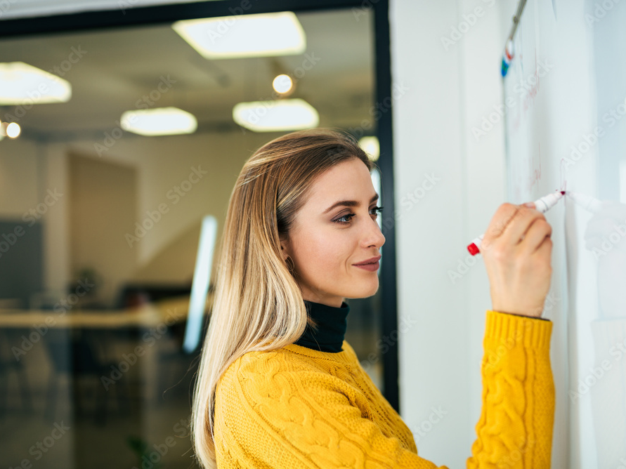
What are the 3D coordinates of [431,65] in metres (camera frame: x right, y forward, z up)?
(0.43, 1.72, 0.62)

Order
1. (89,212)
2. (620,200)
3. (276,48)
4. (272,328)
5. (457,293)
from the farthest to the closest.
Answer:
1. (89,212)
2. (276,48)
3. (457,293)
4. (272,328)
5. (620,200)

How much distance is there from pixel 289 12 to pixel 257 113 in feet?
4.52

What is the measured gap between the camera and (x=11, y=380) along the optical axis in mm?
2824

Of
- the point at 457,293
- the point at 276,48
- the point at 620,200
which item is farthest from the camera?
the point at 276,48

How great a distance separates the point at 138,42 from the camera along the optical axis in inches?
111

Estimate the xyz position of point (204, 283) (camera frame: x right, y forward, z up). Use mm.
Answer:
(-898, 3916, -403)

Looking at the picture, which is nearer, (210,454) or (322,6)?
(210,454)

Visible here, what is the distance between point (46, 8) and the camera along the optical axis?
2011 millimetres

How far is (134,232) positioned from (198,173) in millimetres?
1128

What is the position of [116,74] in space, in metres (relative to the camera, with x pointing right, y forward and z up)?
(-1.41, 3.42, 1.15)

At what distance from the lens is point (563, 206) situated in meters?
0.80

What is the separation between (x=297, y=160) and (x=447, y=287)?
90 centimetres

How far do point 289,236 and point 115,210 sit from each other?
365 centimetres

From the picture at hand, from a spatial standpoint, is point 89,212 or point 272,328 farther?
point 89,212

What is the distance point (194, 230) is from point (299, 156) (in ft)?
11.0

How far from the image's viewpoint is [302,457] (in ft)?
2.52

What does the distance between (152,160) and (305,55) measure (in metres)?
2.02

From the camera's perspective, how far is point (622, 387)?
612 mm

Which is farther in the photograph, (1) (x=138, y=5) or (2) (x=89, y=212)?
(2) (x=89, y=212)

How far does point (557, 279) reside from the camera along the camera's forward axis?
2.84 ft

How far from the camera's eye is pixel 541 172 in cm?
93

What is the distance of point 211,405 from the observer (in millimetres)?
1047
